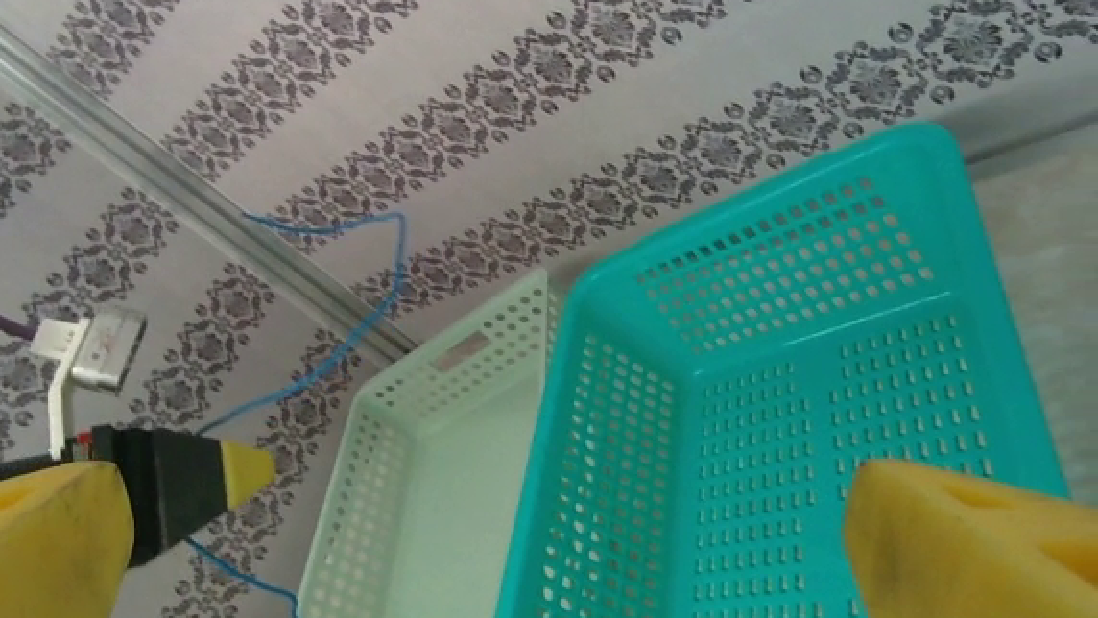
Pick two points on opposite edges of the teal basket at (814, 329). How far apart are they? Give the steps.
Physical size ≈ 25.8 cm
Opposite edges: (519, 512), (1020, 352)
Size in pixels = √((1020 − 519)² + (512 − 352)²) = 526 px
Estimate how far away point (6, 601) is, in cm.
7.2
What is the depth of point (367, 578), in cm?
63.1
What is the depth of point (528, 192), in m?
0.685
